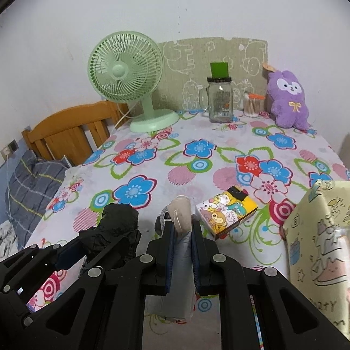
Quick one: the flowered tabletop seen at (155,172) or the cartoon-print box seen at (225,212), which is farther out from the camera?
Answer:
the flowered tabletop
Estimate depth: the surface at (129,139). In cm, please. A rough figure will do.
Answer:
49 cm
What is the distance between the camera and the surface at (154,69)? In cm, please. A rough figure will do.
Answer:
36 cm
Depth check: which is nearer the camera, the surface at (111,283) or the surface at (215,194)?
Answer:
the surface at (111,283)
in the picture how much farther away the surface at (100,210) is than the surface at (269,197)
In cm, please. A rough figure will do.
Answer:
4 cm
